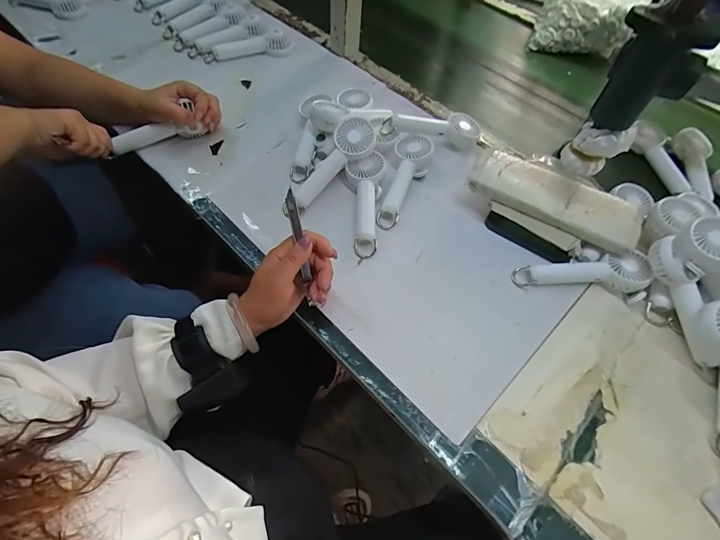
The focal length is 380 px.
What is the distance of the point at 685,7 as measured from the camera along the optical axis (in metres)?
0.314

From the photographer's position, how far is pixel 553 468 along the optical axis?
0.375m

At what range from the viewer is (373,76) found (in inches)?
27.75

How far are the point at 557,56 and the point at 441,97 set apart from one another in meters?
0.285

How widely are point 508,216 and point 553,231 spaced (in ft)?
0.192

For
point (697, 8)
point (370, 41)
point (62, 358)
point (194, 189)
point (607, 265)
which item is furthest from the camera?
point (370, 41)

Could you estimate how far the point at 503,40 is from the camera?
92.1cm

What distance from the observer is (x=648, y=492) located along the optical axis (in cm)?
36.9

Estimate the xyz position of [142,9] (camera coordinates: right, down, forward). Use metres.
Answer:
(-0.431, -0.516, 0.759)

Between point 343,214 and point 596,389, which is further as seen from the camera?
point 343,214

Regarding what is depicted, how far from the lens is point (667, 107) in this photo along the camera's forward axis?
2.393 ft

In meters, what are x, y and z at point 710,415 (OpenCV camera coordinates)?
(0.370, 0.153, 0.404)

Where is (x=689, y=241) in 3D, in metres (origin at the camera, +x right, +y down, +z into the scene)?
(0.369, -0.032, 0.430)

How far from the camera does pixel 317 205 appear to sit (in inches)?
20.82

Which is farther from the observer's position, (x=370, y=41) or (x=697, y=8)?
(x=370, y=41)

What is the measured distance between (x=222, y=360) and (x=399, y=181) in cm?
33.2

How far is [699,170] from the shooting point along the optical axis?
609 mm

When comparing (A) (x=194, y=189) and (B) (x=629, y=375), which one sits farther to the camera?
(A) (x=194, y=189)

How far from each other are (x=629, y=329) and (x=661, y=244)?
0.106 metres

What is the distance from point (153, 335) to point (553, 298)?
461mm

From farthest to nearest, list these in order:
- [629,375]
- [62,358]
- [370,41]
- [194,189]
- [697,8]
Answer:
1. [370,41]
2. [194,189]
3. [629,375]
4. [62,358]
5. [697,8]

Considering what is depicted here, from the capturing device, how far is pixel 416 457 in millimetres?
1018

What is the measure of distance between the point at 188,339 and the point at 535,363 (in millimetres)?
379
